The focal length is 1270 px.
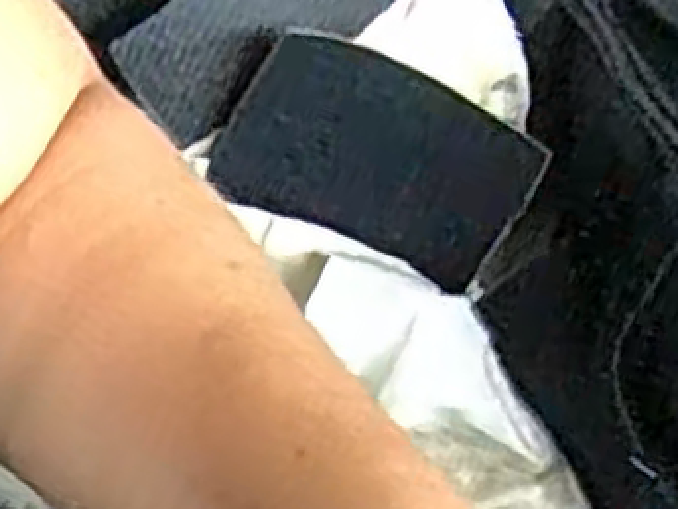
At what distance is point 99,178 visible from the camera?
29.6cm

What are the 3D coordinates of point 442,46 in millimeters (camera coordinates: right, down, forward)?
(40, -80, 490)

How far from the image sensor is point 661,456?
0.465 meters

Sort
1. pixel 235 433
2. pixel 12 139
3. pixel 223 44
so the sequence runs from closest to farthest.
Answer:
1. pixel 235 433
2. pixel 12 139
3. pixel 223 44

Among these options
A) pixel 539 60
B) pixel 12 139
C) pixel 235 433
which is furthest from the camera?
pixel 539 60

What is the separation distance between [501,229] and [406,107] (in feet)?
0.186

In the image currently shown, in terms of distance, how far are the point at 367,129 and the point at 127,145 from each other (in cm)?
16.3

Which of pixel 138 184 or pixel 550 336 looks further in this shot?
pixel 550 336

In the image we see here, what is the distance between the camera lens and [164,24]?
436 millimetres

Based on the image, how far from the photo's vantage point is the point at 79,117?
31.5 centimetres

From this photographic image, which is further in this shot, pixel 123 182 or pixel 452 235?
pixel 452 235

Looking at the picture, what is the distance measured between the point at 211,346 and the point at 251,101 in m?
0.217

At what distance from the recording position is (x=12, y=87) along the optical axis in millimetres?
291

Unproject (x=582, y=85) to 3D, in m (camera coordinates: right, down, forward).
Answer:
(0.091, -0.063, 0.479)

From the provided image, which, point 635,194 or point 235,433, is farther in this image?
point 635,194

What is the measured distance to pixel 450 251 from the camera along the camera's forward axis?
0.473 m

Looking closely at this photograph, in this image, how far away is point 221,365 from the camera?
25.3cm

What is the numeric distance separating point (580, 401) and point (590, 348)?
20mm

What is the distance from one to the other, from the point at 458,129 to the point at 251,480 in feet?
0.794

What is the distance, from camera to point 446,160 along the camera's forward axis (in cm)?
46.1

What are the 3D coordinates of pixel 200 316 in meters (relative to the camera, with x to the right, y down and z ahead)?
(-0.029, 0.013, 0.262)

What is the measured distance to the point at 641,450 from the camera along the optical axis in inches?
18.37
